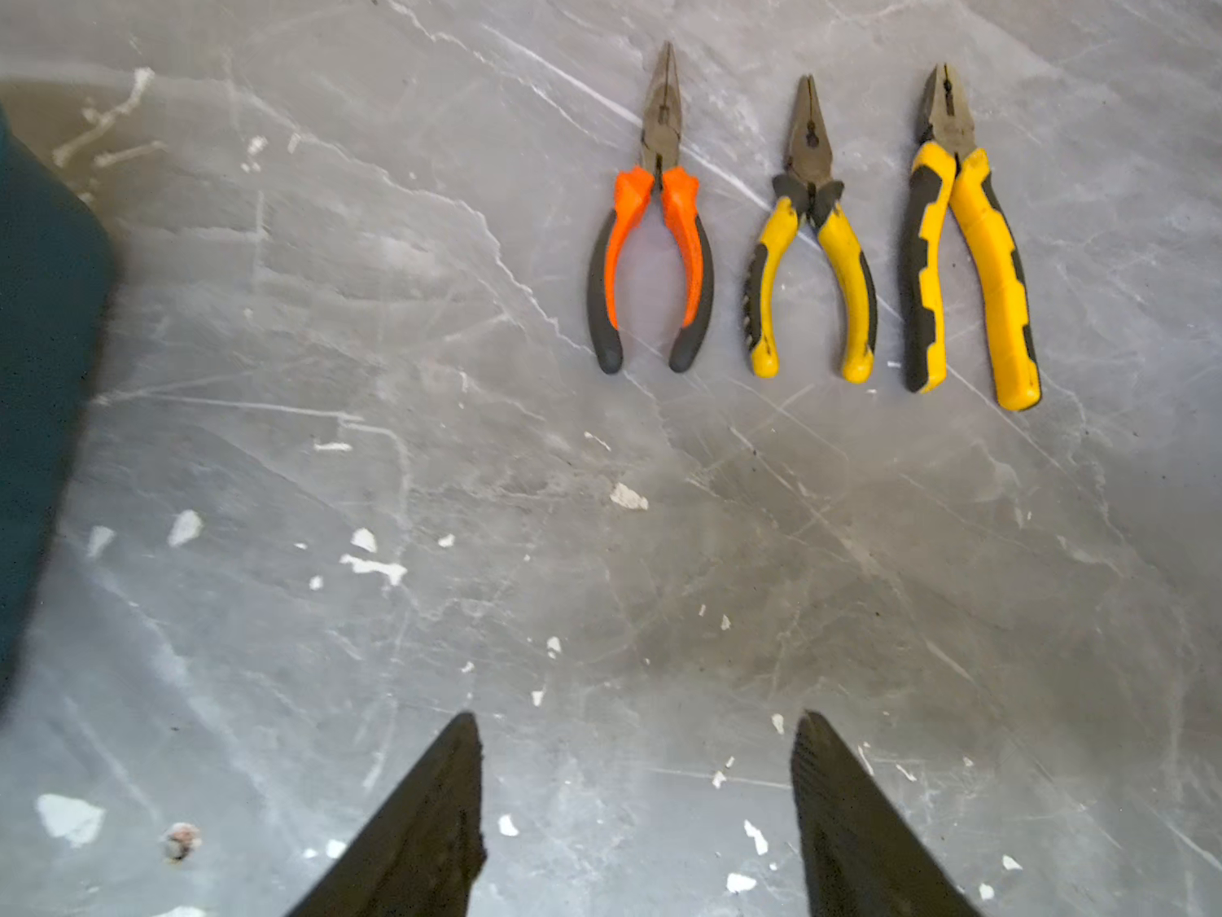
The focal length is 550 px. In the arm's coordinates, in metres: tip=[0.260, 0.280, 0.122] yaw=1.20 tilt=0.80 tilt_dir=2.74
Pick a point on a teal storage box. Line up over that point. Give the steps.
Teal storage box: pixel (0, 419)
Where the gripper would land: (620, 688)
Offset right in the image ≈ -0.200 m
Offset up in the image ≈ 0.076 m
Image right, in the arm's axes = (cos(yaw), sin(yaw)) = (cos(1.20), sin(1.20)) = (0.362, 0.932)
Image up, in the arm's axes = (-sin(yaw), cos(yaw)) = (-0.932, 0.362)
Move = offset right * image right + offset up * image up = -0.200 * (0.362, 0.932) + 0.076 * (-0.932, 0.362) = (-0.143, -0.159) m
Goal = tip + move = (0.260, 0.280) + (-0.143, -0.159) = (0.117, 0.121) m
Distance to move = sqrt((-0.143)^2 + (-0.159)^2) = 0.214 m
Lined up before moving (within 0.02 m)? 0.214 >= 0.02, so no
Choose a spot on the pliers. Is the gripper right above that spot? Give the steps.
Pliers: pixel (656, 168)
Where the gripper would land: (620, 688)
Offset right in the image ≈ 0.014 m
Offset up in the image ≈ 0.216 m
Image right, in the arm's axes = (cos(yaw), sin(yaw)) = (cos(1.20), sin(1.20)) = (0.362, 0.932)
Image up, in the arm's axes = (-sin(yaw), cos(yaw)) = (-0.932, 0.362)
Move = offset right * image right + offset up * image up = 0.014 * (0.362, 0.932) + 0.216 * (-0.932, 0.362) = (-0.196, 0.091) m
Goal = tip + move = (0.260, 0.280) + (-0.196, 0.091) = (0.064, 0.371) m
Distance to move = sqrt((-0.196)^2 + 0.091^2) = 0.216 m
Lined up (within 0.02 m)? 0.216 >= 0.02, so no
